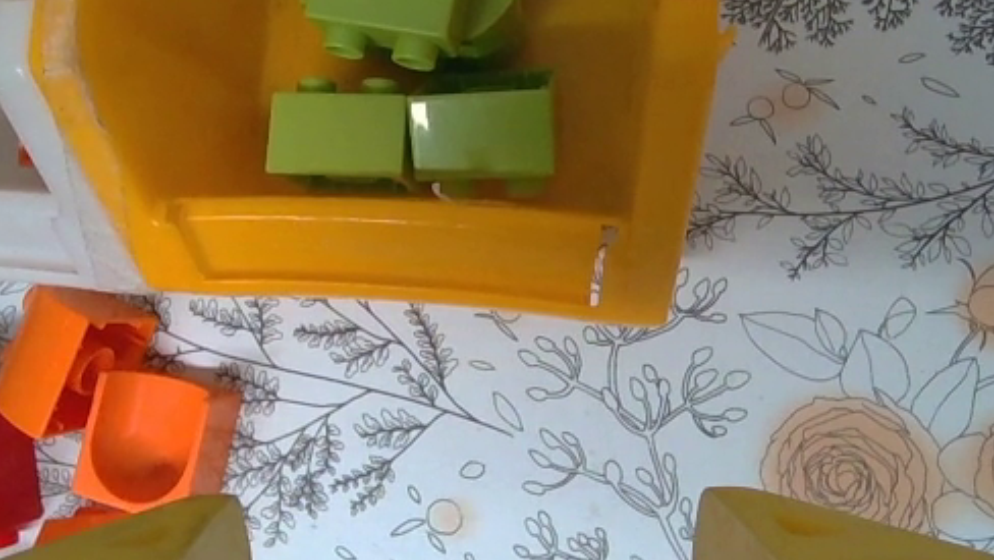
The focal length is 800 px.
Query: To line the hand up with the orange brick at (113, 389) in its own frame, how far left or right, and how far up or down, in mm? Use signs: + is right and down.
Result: [-89, 51]
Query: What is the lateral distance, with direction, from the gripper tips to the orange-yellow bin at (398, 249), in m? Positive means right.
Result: -0.014
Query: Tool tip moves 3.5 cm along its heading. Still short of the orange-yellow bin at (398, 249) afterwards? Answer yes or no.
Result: yes
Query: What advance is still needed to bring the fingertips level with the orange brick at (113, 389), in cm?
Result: 9.6
